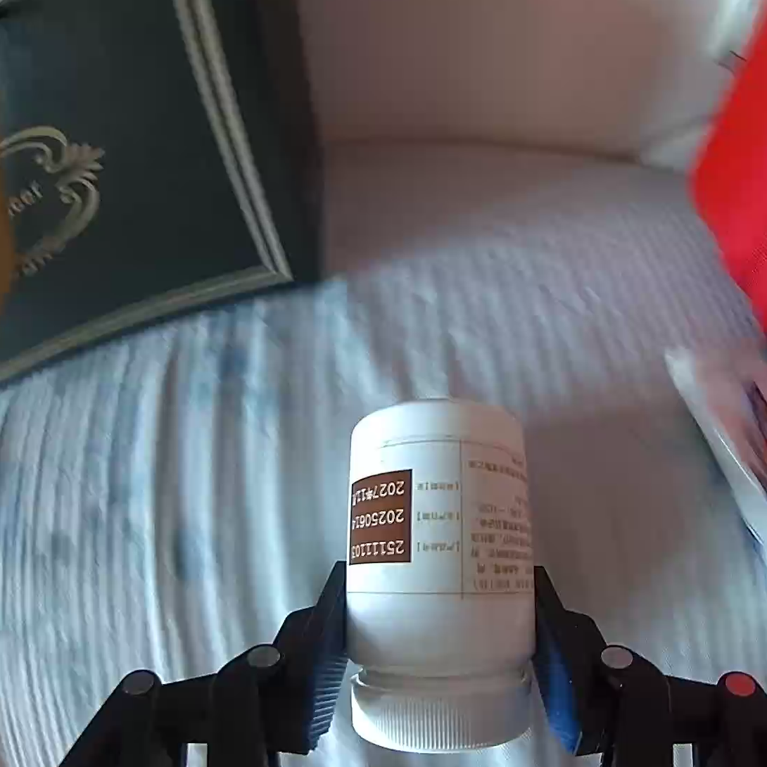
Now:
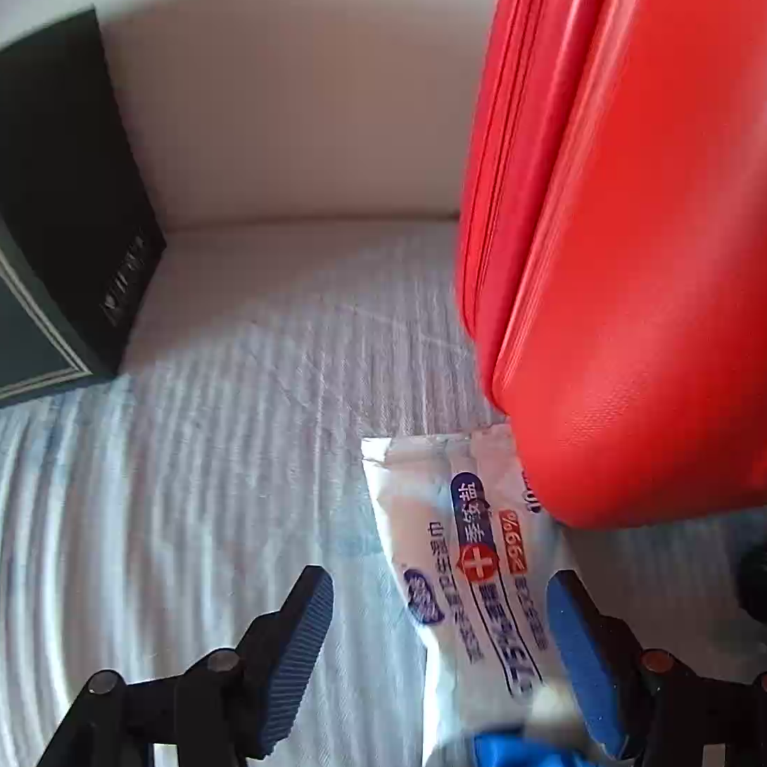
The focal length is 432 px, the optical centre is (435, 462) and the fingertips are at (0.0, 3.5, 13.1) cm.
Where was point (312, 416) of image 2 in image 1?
[599, 328]
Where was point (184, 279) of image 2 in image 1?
[364, 189]
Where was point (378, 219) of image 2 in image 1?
[558, 155]
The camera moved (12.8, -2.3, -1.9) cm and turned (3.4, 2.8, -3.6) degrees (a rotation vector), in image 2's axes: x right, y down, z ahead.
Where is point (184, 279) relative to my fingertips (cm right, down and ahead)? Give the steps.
In image 1: (364, 189)
Lens distortion: too large to triangulate
Estimated depth ≈ 23.4 cm
Right of the camera ≈ -16.8 cm
Down from the camera ≈ -12.3 cm
Offset = (right, down, depth) - fingertips = (-16.8, -12.3, 23.4) - (0.0, 3.5, 13.1) = (-16.8, -15.8, 10.3) cm
Would closing now pinch that exact spot? no
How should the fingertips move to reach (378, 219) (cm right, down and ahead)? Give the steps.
In image 1: (558, 155)
Lens distortion: too large to triangulate
Estimated depth ≈ 26.8 cm
Right of the camera ≈ -4.0 cm
Down from the camera ≈ -17.1 cm
Offset = (right, down, depth) - fingertips = (-4.0, -17.1, 26.8) - (0.0, 3.5, 13.1) = (-4.0, -20.6, 13.7) cm
Would closing now pinch that exact spot? no
